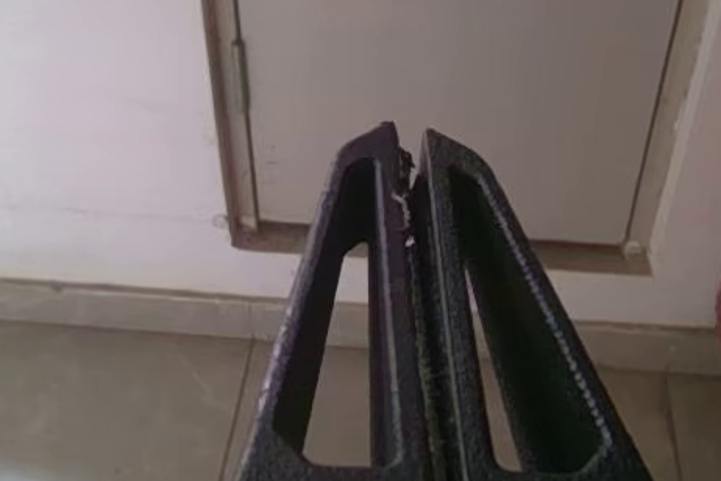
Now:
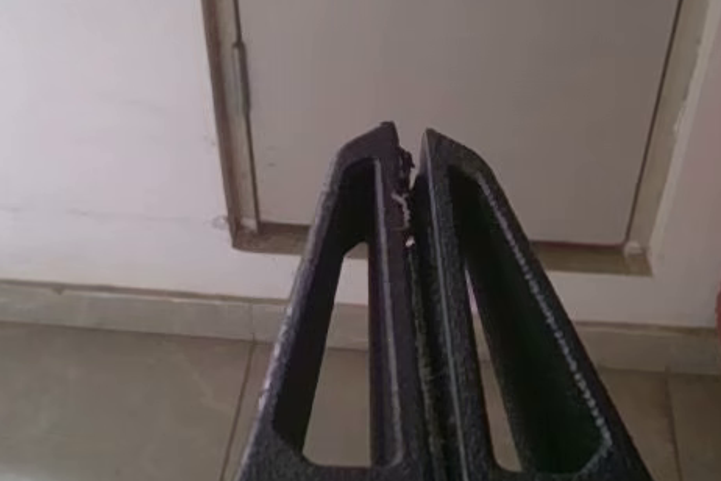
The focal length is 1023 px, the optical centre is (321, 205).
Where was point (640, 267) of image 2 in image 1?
[641, 267]
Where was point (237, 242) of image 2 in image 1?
[237, 241]
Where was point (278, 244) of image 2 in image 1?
[278, 243]
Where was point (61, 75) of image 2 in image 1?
[60, 74]
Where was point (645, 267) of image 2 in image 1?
[645, 267]
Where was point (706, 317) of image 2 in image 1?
[706, 317]
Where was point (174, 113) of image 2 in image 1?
[173, 111]
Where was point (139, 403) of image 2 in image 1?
[138, 402]
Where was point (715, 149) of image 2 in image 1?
[715, 148]
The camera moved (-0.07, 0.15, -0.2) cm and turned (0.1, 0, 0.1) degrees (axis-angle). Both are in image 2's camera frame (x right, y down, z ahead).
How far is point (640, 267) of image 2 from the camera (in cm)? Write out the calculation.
Same point in image 1: (641, 267)
Lens distortion: small
With the camera's turn undone = (641, 267) rotated by (-0.1, 0, -0.1) degrees = (641, 268)
Parallax in x = 641 - 640 = 1 px, too small to triangulate
Depth ≈ 137.1 cm
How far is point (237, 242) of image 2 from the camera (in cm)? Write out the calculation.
Same point in image 1: (237, 241)
Lens distortion: small
With the camera's turn undone = (237, 241) rotated by (-0.1, 0, -0.1) degrees = (237, 243)
Parallax in y = 243 - 242 = 1 px, too small to triangulate
Depth ≈ 142.8 cm
